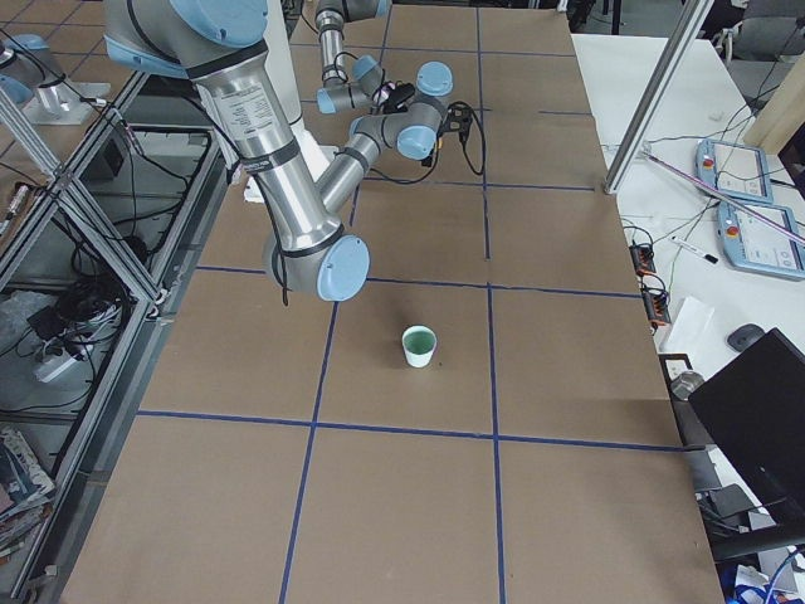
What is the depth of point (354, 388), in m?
1.07
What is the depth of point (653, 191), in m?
1.60
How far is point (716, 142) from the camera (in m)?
1.72
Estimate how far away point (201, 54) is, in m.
0.58
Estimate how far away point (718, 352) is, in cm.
123.9
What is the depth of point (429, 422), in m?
1.03
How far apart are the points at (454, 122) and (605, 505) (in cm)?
90.4
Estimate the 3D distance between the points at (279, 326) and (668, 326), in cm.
104.4
